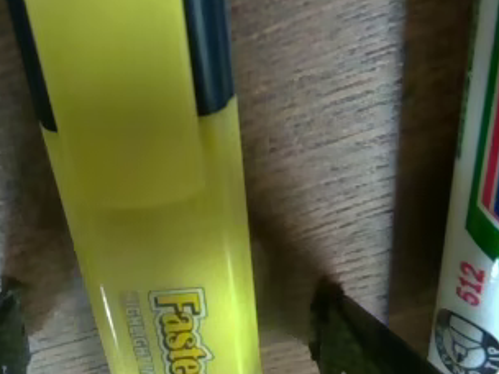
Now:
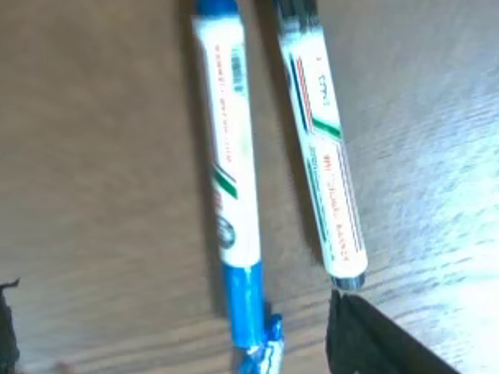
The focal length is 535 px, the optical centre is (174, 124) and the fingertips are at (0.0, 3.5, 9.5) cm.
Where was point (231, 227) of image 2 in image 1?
[494, 346]
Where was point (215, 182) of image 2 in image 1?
[466, 242]
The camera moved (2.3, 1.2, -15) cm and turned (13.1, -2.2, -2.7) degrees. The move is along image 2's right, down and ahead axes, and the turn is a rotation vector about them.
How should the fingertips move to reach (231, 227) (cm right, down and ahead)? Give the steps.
Same point in image 1: (494, 346)
Lens distortion: small
Corrected for the turn = (494, 346) rotated by (-13.1, 2.2, 2.7) degrees = (555, 535)
Parallax in x = 555 - 231 = 324 px
Pixels from centre = 555 - 174 = 381 px
Depth = (focal length · move right - pixels from centre · move ahead) / parallax = (535 · 2.3 - 381 · (-15)) / 324 = (1230.5 - (-5715)) / 324 = 6945.5 / 324 = 21.4 cm
Right of the camera = (x - centre x) · depth / focal length = (231 - 174) · 21.4 / 535 = 2.3 cm
Down from the camera = (y - centre y) · depth / focal length = (227 - 124) · 21.4 / 535 = 4.1 cm
From the fingertips = (right, down, depth) - fingertips = (2.3, 4.1, 21.4) - (0.0, 3.5, 9.5) = (2.3, 0.6, 11.9) cm
Between the fingers? no
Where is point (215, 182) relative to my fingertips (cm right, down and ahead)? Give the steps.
Same point in image 1: (466, 242)
Lens distortion: small
Corrected for the turn = (466, 242) rotated by (-13.1, 2.2, 2.7) degrees = (511, 401)
Parallax in x = 511 - 215 = 296 px
Pixels from centre = 511 - 174 = 337 px
Depth = (focal length · move right - pixels from centre · move ahead) / parallax = (535 · 2.3 - 337 · (-15)) / 296 = (1230.5 - (-5055)) / 296 = 6285.5 / 296 = 21.2 cm
Right of the camera = (x - centre x) · depth / focal length = (215 - 174) · 21.2 / 535 = 1.6 cm
Down from the camera = (y - centre y) · depth / focal length = (182 - 124) · 21.2 / 535 = 2.3 cm
From the fingertips = (right, down, depth) - fingertips = (1.6, 2.3, 21.2) - (0.0, 3.5, 9.5) = (1.6, -1.2, 11.7) cm
Between the fingers? no
